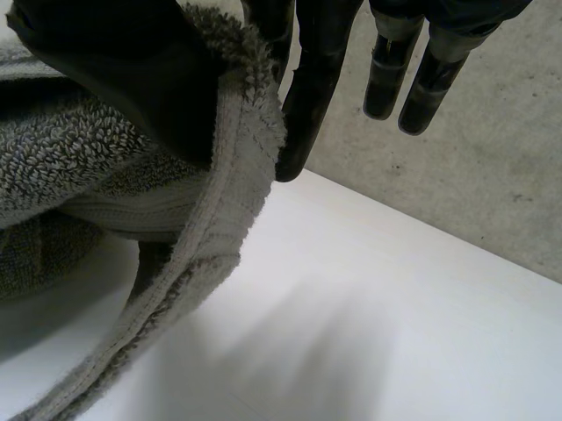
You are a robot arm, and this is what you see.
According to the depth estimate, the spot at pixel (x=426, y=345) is 355 mm from the camera.
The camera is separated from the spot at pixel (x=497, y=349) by 374 mm.
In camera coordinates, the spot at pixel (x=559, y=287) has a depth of 561 mm.
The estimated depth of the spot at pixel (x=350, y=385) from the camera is 297 mm.
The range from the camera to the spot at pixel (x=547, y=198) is 560 mm.
